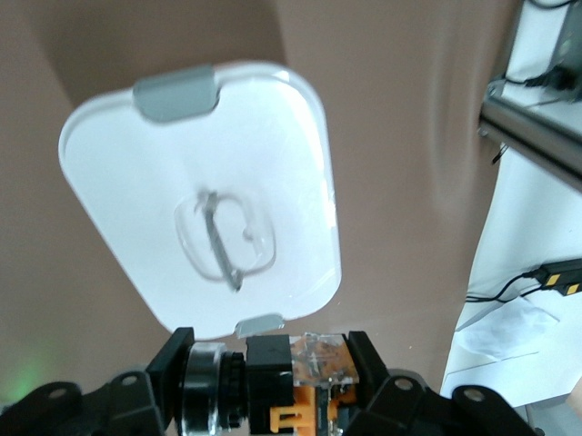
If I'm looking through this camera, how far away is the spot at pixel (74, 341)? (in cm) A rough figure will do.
64
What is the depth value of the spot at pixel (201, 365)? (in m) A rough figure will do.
0.13
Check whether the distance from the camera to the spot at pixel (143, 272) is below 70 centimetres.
yes
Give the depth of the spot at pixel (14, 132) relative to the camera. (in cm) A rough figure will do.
42
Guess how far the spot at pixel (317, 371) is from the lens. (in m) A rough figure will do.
0.13
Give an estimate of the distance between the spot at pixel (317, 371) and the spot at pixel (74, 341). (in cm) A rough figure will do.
68
